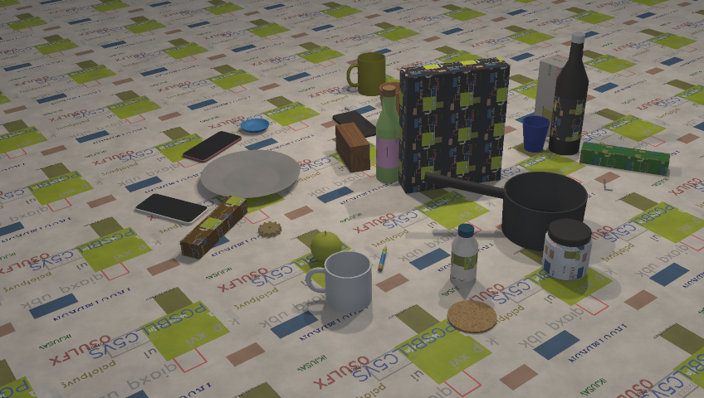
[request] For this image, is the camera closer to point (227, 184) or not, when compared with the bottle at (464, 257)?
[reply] No
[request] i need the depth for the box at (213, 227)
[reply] 5.4 ft
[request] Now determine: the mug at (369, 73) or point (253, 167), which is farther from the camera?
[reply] The mug at (369, 73)
